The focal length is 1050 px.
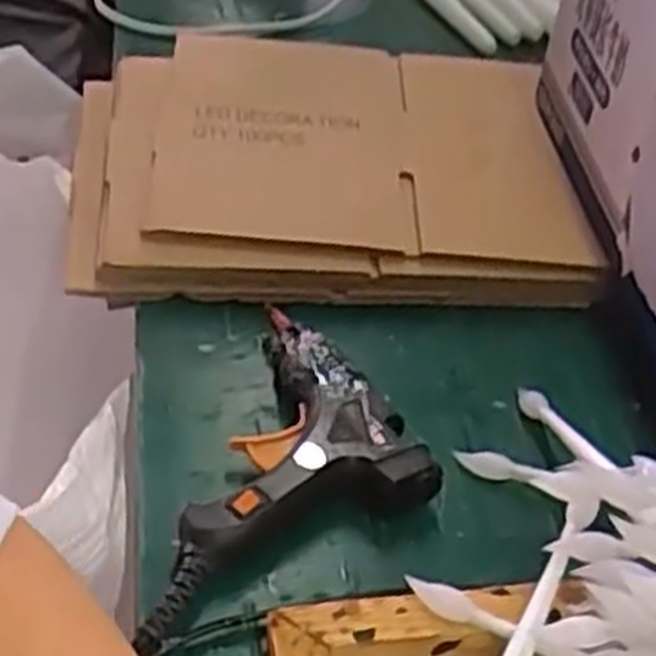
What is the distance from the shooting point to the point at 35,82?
797mm

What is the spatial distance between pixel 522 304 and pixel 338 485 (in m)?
0.166

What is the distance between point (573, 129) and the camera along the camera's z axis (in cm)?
58.8

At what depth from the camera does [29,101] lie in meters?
0.806

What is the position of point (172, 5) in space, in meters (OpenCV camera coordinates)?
(-0.117, -0.236, 0.818)

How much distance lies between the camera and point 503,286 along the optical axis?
524 mm

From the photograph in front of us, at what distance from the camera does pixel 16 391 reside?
27.95 inches

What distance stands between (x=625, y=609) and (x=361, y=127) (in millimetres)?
342

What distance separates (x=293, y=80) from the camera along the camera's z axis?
627 millimetres

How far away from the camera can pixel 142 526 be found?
0.411 m

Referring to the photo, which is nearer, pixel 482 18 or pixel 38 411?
pixel 38 411

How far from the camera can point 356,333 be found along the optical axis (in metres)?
0.527

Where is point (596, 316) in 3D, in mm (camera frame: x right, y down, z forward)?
(130, -4, 522)

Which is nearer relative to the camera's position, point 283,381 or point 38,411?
point 283,381

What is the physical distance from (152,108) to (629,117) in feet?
0.831

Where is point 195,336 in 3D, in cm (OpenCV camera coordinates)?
(-6.3, 0.5, 49.9)

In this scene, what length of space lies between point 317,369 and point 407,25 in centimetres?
48.4

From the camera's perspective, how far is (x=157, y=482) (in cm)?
42.7

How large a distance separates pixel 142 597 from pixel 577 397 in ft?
0.820

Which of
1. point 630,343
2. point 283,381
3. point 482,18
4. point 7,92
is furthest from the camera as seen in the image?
point 482,18

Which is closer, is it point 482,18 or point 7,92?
point 7,92

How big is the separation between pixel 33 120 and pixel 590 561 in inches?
23.66

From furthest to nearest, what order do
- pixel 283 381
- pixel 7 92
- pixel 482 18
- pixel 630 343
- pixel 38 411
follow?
pixel 482 18 > pixel 7 92 > pixel 38 411 > pixel 630 343 > pixel 283 381
